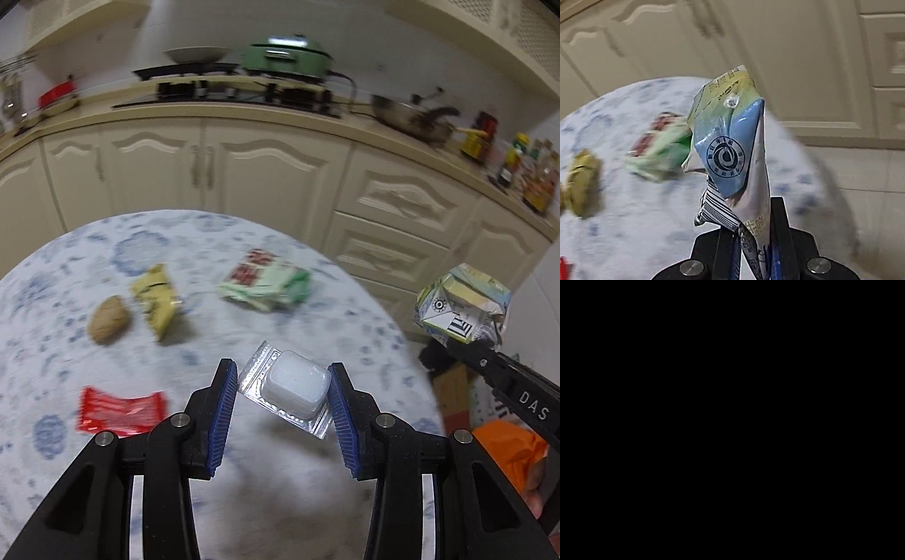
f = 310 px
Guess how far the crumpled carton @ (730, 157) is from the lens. About 93 millimetres
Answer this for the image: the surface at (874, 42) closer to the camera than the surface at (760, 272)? No
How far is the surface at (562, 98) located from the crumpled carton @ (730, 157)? About 1397 millimetres
